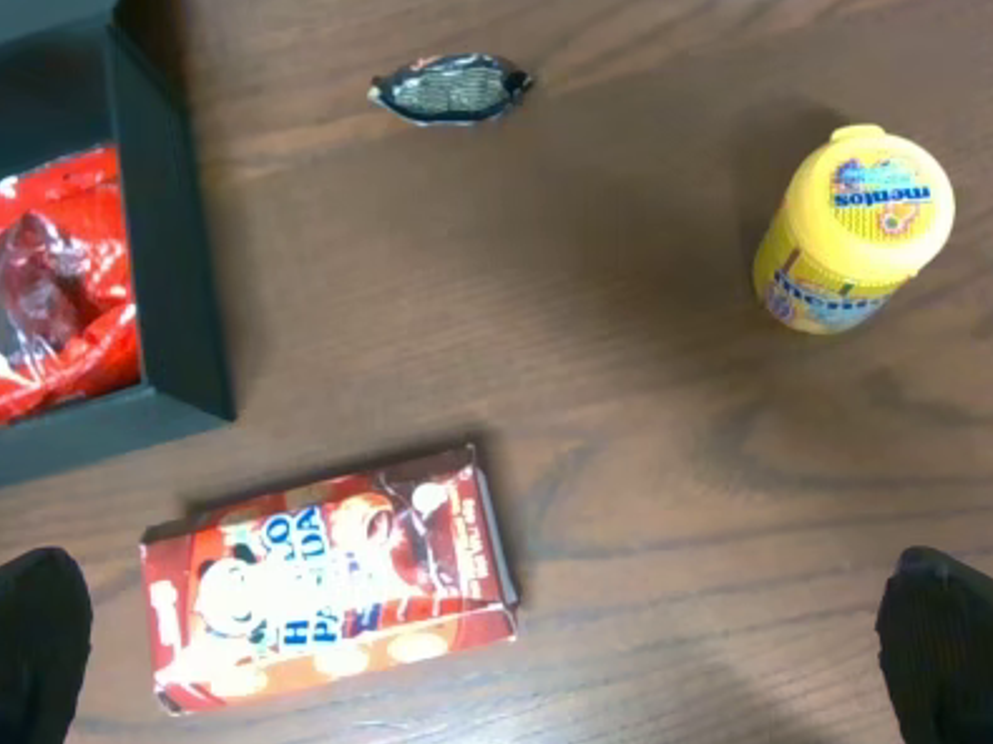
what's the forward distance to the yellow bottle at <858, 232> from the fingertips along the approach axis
0.202 m
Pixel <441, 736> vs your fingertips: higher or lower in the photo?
lower
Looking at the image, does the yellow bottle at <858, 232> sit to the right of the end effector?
yes
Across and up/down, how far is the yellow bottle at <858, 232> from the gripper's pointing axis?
right: 0.132 m, down: 0.021 m
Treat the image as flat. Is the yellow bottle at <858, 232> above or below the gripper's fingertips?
above
